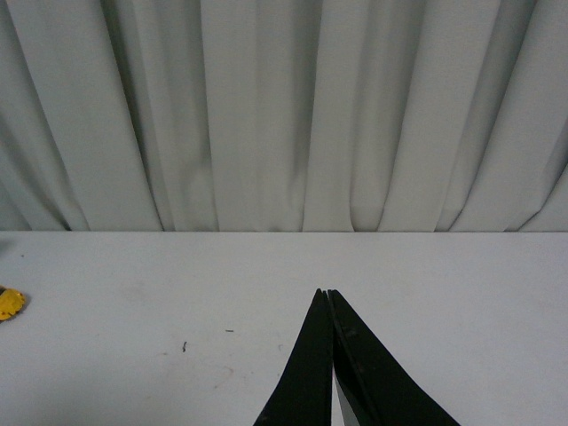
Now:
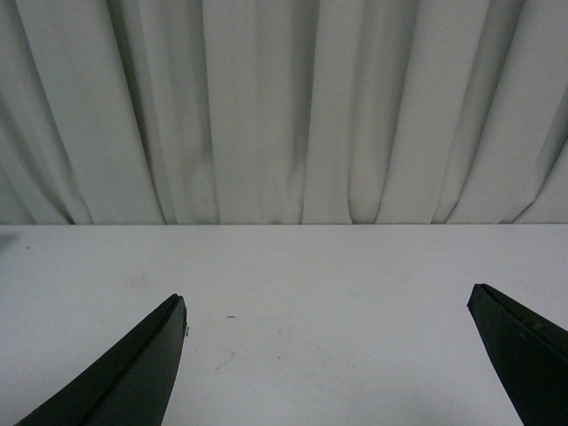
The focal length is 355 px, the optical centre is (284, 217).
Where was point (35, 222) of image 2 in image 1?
[31, 228]
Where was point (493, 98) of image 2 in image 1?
[500, 104]
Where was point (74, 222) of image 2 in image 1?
[70, 228]
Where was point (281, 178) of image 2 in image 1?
[282, 185]
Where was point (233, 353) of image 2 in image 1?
[231, 370]
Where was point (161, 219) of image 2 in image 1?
[159, 226]
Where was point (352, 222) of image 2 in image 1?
[354, 230]
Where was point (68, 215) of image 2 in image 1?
[64, 221]
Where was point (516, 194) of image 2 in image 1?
[523, 203]
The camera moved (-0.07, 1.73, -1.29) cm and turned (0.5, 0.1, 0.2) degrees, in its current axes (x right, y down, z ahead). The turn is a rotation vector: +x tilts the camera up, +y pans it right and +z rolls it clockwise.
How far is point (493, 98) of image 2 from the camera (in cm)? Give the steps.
Same point in image 1: (500, 104)
Lens distortion: small
Without the rotation = (500, 104) rotated by (-0.5, -0.1, -0.2) degrees = (498, 107)
Parallax in y = 107 - 98 = 9 px, too small to triangulate
Depth ≈ 48.4 cm
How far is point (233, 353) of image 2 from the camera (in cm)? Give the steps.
Same point in image 1: (231, 370)
Lens distortion: small
Without the rotation = (231, 370) rotated by (-0.5, -0.1, -0.2) degrees = (231, 374)
Parallax in y = 374 - 353 = 21 px
Pixels from centre = 374 - 217 = 157 px
Depth = (focal length × move down - pixels from centre × move ahead) / parallax = (355 × 1.73 - 157 × (-1.29)) / 21 = (614.15 - (-202.53)) / 21 = 816.68 / 21 = 38.9 cm
